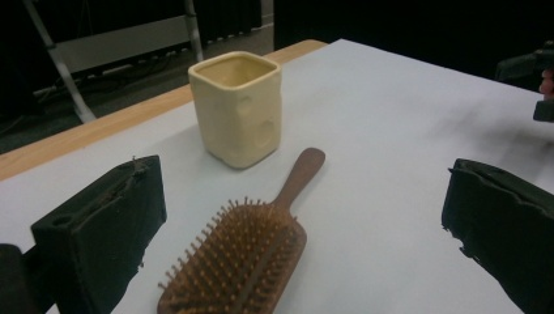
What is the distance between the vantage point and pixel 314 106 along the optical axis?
0.456 metres

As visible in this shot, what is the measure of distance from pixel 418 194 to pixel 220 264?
0.227 meters

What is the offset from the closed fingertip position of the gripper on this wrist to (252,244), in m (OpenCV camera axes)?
(-0.030, 0.064, 0.122)

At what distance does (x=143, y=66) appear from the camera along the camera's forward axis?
208.3 cm

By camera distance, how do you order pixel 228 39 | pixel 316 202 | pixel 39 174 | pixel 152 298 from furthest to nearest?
pixel 228 39 > pixel 39 174 > pixel 316 202 > pixel 152 298

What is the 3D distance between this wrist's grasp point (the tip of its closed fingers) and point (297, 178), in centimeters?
19.9

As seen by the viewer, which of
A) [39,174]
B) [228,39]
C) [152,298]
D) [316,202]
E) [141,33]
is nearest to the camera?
[152,298]

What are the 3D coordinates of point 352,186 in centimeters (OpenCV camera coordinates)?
(8.6, 3.3, 32.4)

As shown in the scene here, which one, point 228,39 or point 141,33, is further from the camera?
point 228,39

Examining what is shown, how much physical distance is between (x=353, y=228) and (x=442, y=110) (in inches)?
11.29

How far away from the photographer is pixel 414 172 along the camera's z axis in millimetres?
342

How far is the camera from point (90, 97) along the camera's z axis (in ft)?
5.700

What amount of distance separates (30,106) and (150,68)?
2.585 feet

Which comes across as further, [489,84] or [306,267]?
[489,84]

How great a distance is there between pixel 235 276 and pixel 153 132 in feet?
0.885

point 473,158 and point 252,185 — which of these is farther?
point 473,158

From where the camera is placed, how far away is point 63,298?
0.193ft

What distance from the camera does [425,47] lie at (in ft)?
2.245

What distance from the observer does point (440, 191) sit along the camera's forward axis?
318 millimetres

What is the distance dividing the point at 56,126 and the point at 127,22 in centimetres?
69.1

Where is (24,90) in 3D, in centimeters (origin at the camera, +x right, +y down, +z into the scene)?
(-124.5, -32.7, 138.5)

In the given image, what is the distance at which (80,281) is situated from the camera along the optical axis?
0.058 meters

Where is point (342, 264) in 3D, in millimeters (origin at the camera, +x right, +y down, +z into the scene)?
(59, 96, 252)

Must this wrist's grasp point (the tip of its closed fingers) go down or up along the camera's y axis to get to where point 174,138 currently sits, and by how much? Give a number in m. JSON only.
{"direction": "up", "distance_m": 0.034}

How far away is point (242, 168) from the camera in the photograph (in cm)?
34.0

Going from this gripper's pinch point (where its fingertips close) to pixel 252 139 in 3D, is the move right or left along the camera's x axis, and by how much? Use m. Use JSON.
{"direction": "left", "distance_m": 0.037}

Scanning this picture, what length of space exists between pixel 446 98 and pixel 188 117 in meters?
0.423
